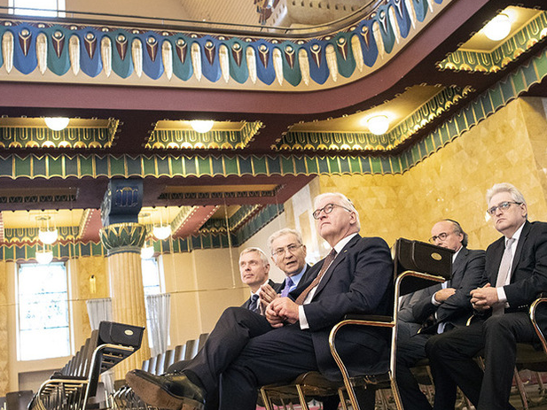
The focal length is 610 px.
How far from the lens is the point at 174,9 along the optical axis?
47.5 ft

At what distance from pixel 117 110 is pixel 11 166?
233 cm

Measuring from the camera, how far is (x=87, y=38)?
8569mm

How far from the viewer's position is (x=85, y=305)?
1497cm

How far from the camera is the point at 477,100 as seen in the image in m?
9.93

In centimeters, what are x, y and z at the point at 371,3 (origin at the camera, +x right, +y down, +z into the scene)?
(145, -298, 924)

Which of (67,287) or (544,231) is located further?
(67,287)

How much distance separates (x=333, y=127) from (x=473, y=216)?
2922 mm

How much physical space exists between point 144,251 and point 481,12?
9924 millimetres

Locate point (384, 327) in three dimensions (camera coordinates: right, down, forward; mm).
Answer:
(493, 548, 2753)

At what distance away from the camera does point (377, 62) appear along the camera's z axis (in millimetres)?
9166

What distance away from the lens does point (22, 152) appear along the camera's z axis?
371 inches

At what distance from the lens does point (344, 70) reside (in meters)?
9.49

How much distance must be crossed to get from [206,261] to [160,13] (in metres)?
6.35

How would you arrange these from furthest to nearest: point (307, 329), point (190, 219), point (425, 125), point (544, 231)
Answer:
point (190, 219), point (425, 125), point (544, 231), point (307, 329)

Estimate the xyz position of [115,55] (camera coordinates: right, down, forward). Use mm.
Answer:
(-2254, -2136, 8642)

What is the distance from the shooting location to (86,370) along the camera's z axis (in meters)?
4.07

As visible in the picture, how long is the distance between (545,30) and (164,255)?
10730 millimetres

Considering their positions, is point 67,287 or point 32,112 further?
point 67,287

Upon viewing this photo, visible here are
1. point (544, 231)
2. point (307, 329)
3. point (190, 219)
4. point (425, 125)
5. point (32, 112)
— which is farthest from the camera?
point (190, 219)

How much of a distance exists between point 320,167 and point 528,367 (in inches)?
309

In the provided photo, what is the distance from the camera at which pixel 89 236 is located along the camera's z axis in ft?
50.4

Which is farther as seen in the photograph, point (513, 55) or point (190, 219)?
point (190, 219)
